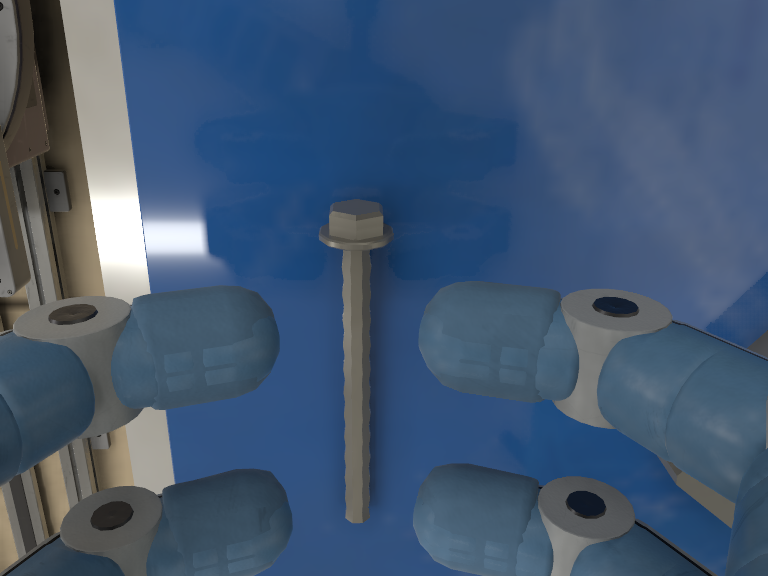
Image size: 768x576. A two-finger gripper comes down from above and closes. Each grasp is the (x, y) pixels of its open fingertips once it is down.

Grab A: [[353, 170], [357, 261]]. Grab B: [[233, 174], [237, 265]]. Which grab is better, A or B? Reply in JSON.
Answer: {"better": "A", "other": "misses"}

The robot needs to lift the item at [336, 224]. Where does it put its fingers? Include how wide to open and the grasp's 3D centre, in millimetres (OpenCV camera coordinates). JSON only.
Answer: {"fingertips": [[357, 154], [357, 274]], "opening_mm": 31, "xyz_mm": [-7, -18, 173]}

